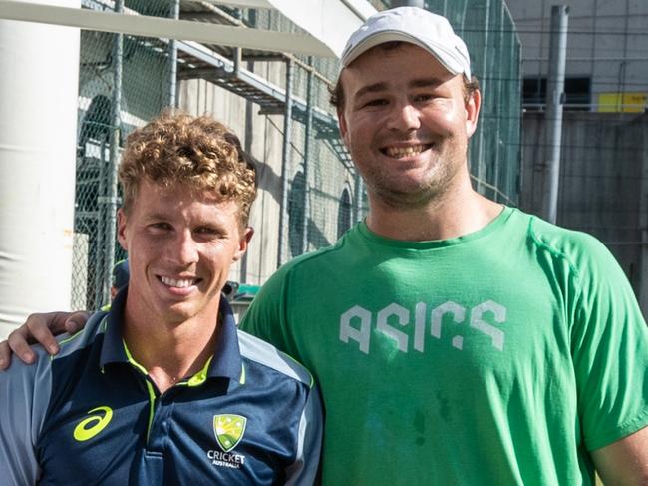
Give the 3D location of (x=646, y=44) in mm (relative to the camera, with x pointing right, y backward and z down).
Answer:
(9208, -28578, -5664)

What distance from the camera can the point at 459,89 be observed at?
260 cm

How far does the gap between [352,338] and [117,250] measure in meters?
5.32

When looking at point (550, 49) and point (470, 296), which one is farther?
point (550, 49)

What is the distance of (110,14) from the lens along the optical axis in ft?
10.4

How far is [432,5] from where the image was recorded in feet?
29.6

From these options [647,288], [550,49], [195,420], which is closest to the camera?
[195,420]

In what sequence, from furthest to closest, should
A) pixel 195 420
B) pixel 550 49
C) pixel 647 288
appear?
1. pixel 647 288
2. pixel 550 49
3. pixel 195 420

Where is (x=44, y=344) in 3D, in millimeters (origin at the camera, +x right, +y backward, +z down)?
(-656, -2348, 238)

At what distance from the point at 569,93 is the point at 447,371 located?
2737 cm

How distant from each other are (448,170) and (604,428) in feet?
2.40

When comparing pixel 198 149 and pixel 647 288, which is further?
pixel 647 288

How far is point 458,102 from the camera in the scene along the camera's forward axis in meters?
2.59

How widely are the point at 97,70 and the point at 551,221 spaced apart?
18.9 feet

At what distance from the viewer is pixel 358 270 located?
260 centimetres

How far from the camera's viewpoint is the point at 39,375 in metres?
2.31

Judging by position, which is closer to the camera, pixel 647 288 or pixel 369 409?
pixel 369 409

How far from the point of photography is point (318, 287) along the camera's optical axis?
2643 mm

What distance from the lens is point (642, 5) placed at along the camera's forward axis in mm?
28750

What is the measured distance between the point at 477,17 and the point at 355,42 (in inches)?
381

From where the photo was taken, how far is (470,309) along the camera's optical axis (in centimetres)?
243

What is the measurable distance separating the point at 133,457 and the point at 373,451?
0.58 m

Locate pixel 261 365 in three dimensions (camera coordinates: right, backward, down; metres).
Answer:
(-0.16, -2.49, 0.31)
